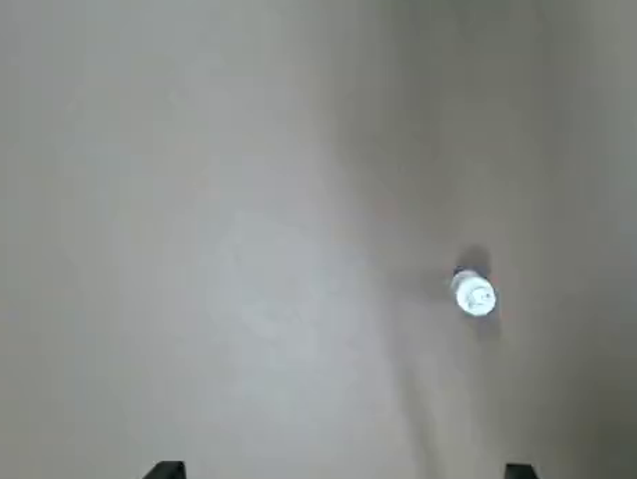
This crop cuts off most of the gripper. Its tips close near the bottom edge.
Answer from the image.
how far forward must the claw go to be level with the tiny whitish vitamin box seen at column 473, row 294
Around 32.9 cm

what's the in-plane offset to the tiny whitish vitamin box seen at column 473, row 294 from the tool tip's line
Right: 8.7 cm / up: 1.0 cm

